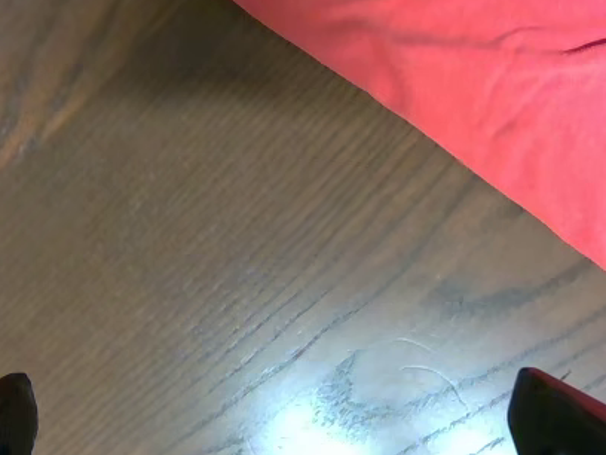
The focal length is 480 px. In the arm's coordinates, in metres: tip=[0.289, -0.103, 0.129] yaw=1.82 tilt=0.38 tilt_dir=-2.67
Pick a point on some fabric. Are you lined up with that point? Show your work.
Fabric: pixel (565, 72)
Going straight down, the gripper lands at: (295, 290)
Error right in the image ≈ 0.119 m
Error up in the image ≈ 0.101 m
Image right, in the arm's axes = (cos(yaw), sin(yaw)) = (cos(1.82), sin(1.82)) = (-0.247, 0.969)
Image up, in the arm's axes = (-sin(yaw), cos(yaw)) = (-0.969, -0.247)
Move = error right × image right + error up × image up = 0.119 × (-0.247, 0.969) + 0.101 × (-0.969, -0.247) = (-0.127, 0.090) m
Goal = tip + move = (0.289, -0.103) + (-0.127, 0.090) = (0.162, -0.013) m
Length of the move = √((-0.127)² + 0.090²) = 0.156 m
Lined up (within 0.02 m)? 0.156 ≥ 0.02, so no
